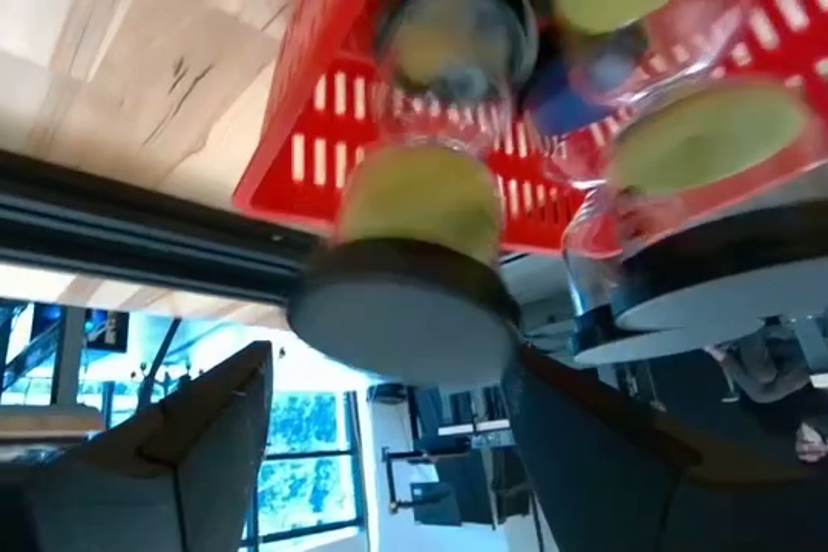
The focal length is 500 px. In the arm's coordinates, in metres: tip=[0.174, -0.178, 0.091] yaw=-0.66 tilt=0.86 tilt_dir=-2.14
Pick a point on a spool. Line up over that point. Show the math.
Spool: pixel (410, 261)
Where the gripper would land: (389, 364)
Offset right in the image ≈ 0.004 m
Offset up in the image ≈ 0.024 m
Image right, in the arm's axes = (cos(yaw), sin(yaw)) = (cos(-0.66), sin(-0.66)) = (0.790, -0.613)
Image up, in the arm's axes = (-sin(yaw), cos(yaw)) = (0.613, 0.790)
Move = offset right × image right + offset up × image up = 0.004 × (0.790, -0.613) + 0.024 × (0.613, 0.790) = (0.018, 0.017) m
Goal = tip + move = (0.174, -0.178) + (0.018, 0.017) = (0.192, -0.161) m
Length of the move = √(0.018² + 0.017²) = 0.025 m
Already lined up (within 0.02 m)? 0.025 ≥ 0.02, so no
